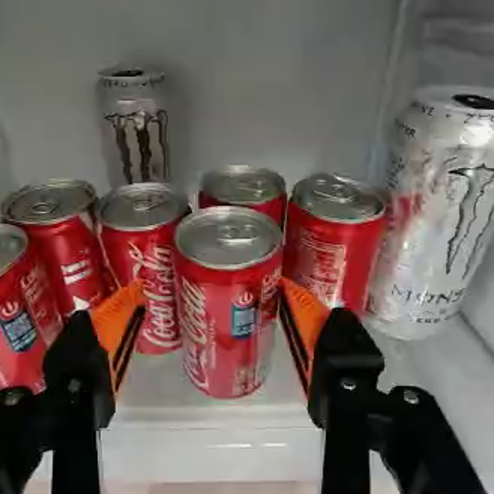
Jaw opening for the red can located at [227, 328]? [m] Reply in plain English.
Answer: The real-world width of the red can located at [227, 328] is close to 0.047 m.
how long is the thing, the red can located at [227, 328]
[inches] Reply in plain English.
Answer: The estimated length of the red can located at [227, 328] is 4.1 in.
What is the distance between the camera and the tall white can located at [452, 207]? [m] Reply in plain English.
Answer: Looking through the camera, the tall white can located at [452, 207] is about 0.189 m away.
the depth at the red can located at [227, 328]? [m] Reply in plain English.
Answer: From the viewpoint of this photo, the red can located at [227, 328] is 0.177 m away.
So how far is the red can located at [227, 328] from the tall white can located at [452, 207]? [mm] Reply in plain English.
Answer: distance from the red can located at [227, 328] to the tall white can located at [452, 207] is roughly 134 mm
